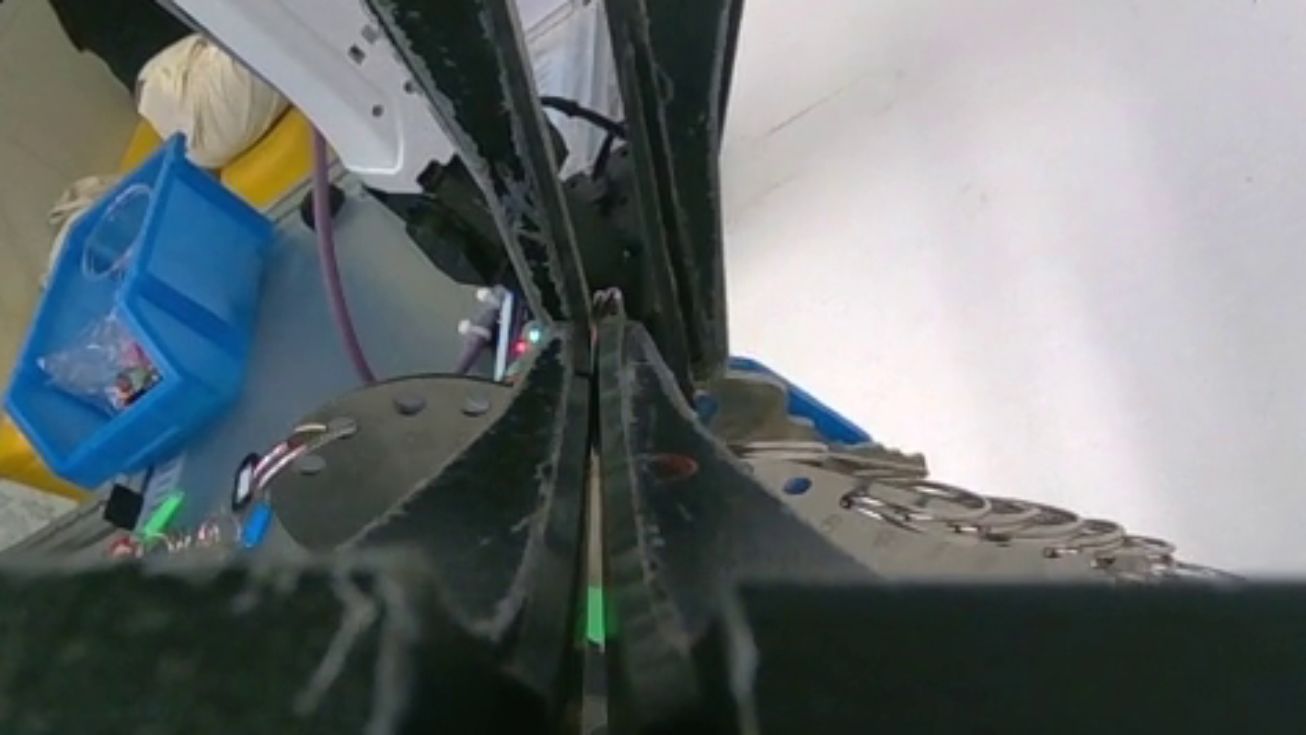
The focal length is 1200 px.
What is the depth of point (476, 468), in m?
0.095
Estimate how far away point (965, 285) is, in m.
0.479
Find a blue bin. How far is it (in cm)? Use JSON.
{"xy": [164, 252], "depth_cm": 89.6}
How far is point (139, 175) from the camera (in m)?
0.981
